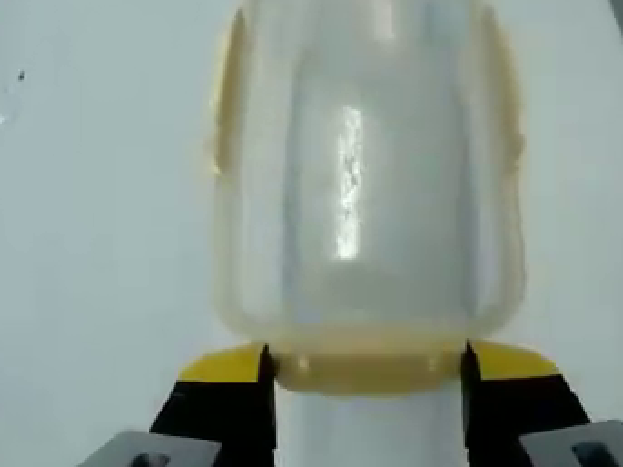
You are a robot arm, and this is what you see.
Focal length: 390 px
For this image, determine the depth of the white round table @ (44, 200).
The depth is 0.288 meters.
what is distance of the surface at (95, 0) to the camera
It's roughly 0.309 meters from the lens.
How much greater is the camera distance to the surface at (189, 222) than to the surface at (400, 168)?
Around 0.076 meters deeper.
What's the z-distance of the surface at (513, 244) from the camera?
Roughly 0.207 meters from the viewpoint.
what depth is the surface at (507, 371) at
I'd estimate 0.086 meters.
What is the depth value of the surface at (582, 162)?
Its depth is about 0.203 meters.
